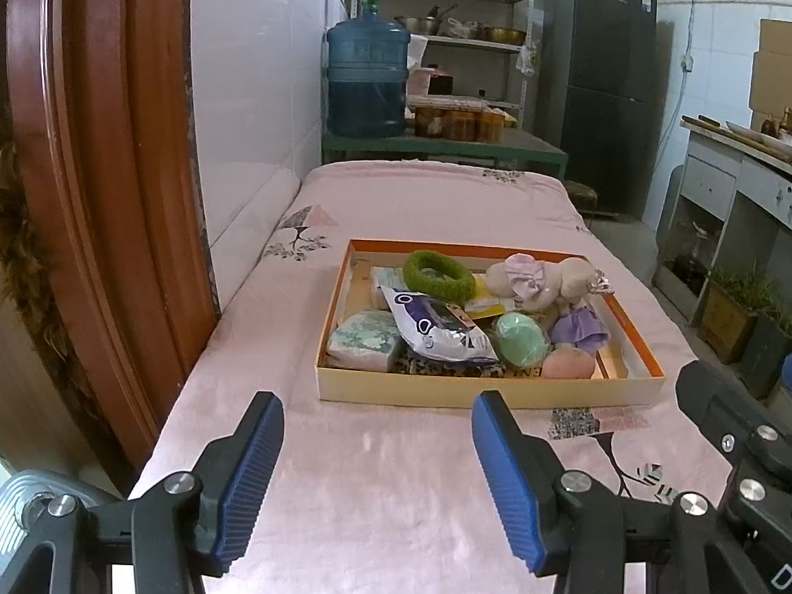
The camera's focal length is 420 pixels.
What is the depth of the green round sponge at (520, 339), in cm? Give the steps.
True span ≈ 4.2 cm
Edges: (502, 358), (537, 323)
Span in pixels = √((537 − 502)² + (358 − 323)²) = 49 px
Depth = focal length × true span ÷ span in pixels = 420 × 4.2 ÷ 49 = 36.0 cm
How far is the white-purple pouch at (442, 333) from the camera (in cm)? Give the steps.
True span ≈ 9.2 cm
Edges: (390, 313), (495, 354)
Span in pixels = √((495 − 390)² + (354 − 313)²) = 113 px
Depth = focal length × true span ÷ span in pixels = 420 × 9.2 ÷ 113 = 34.2 cm
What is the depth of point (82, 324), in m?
0.324
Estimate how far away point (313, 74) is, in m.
0.971
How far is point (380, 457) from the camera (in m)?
0.275
